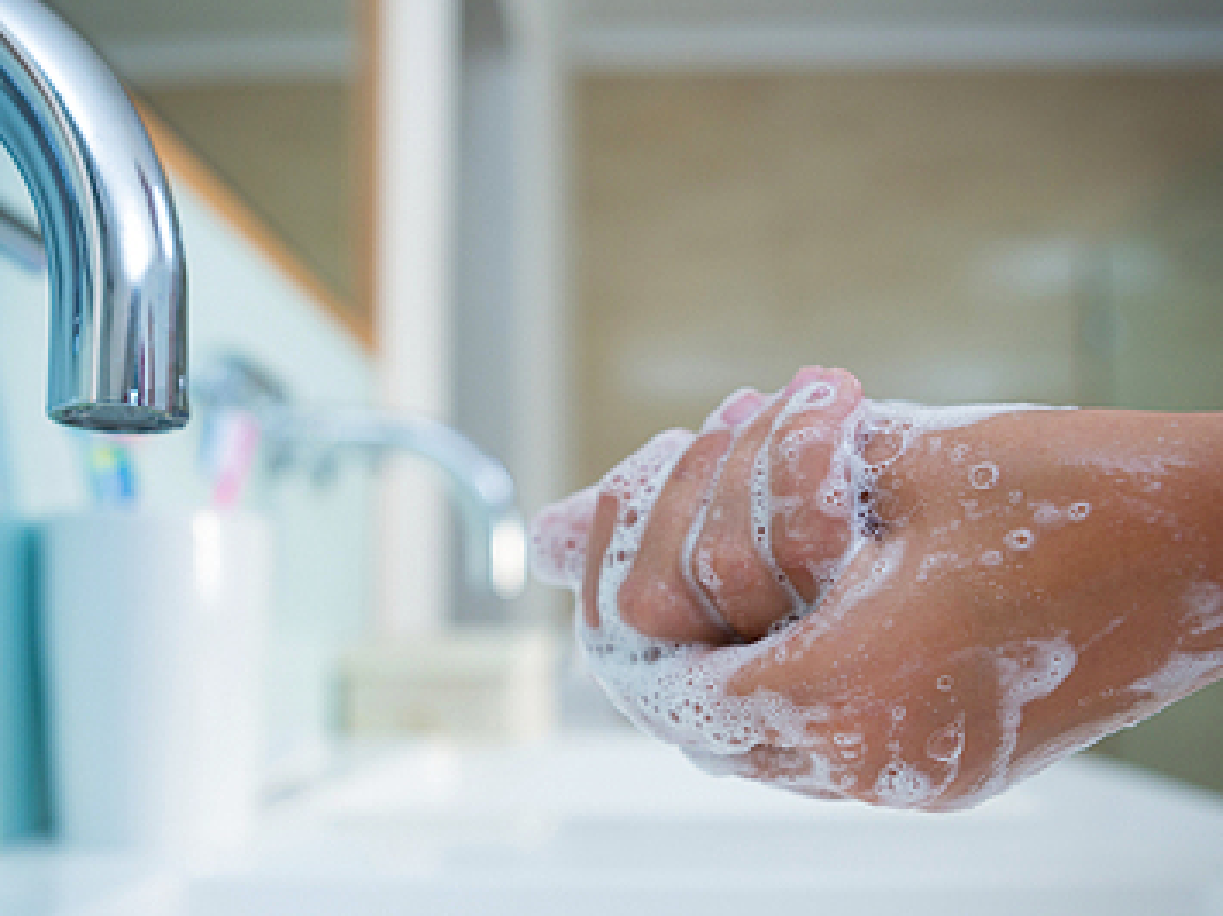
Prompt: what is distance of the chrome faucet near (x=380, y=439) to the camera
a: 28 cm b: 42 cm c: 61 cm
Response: c

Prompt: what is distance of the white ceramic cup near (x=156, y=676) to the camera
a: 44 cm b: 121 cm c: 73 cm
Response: a

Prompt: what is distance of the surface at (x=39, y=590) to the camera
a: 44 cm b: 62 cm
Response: a

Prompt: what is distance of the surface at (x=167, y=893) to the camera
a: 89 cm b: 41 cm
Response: b

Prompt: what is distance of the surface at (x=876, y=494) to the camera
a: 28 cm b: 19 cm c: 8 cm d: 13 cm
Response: a

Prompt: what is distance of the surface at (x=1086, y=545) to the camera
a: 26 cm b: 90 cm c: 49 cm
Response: a

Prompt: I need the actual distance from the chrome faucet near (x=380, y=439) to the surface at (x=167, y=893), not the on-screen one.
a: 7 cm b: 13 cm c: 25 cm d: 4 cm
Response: c

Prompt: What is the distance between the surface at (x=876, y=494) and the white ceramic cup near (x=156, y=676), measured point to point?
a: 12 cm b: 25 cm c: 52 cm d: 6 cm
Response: b

